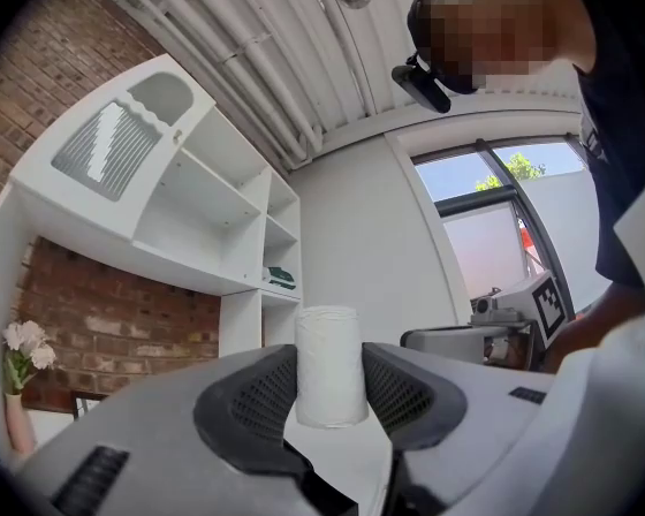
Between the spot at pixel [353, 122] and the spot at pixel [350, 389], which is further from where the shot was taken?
the spot at pixel [353, 122]
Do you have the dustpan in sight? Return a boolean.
false
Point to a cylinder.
[329, 348]
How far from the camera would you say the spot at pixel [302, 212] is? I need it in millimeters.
1536 millimeters
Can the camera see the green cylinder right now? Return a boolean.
false
